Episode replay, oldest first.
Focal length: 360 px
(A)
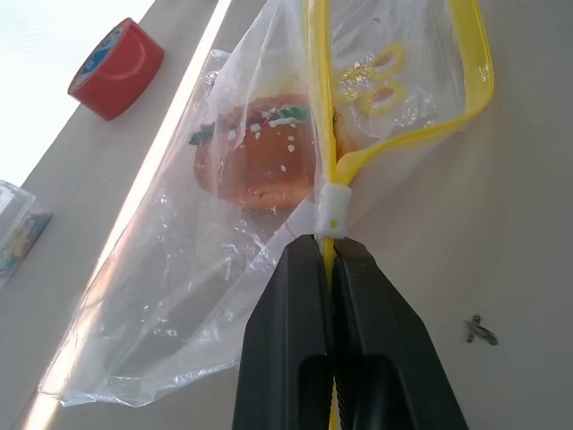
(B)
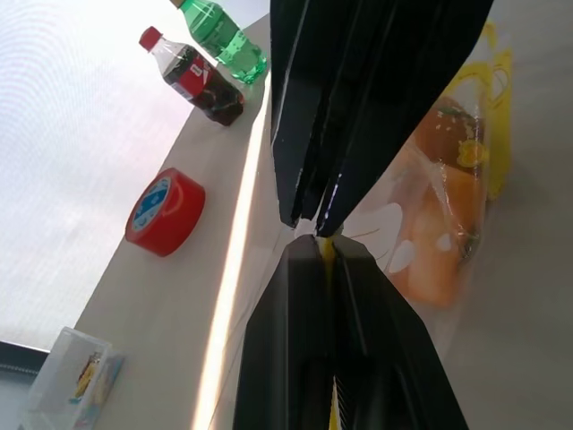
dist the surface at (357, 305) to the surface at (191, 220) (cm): 41.5
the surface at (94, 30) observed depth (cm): 74.7
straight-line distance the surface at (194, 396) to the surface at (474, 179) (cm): 26.4
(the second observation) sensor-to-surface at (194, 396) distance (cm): 29.4
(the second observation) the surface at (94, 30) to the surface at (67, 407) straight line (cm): 71.8
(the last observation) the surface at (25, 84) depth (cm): 68.5
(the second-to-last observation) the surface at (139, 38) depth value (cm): 39.8
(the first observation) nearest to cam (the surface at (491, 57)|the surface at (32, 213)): surface at (491, 57)
